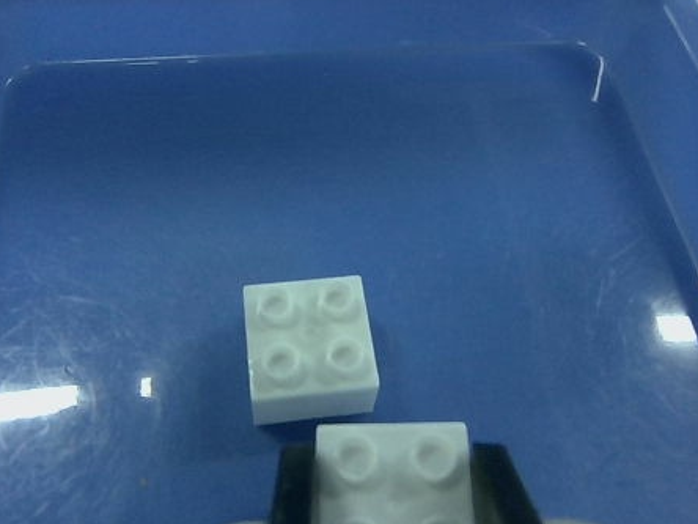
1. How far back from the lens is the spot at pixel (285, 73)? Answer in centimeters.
approx. 26.1 cm
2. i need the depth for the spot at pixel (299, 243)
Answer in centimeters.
approx. 22.5 cm
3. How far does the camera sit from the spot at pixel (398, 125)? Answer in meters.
approx. 0.252 m
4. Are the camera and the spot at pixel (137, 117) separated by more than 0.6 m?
no
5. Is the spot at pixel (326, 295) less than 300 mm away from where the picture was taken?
yes
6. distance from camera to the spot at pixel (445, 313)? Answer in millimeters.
approx. 217 mm
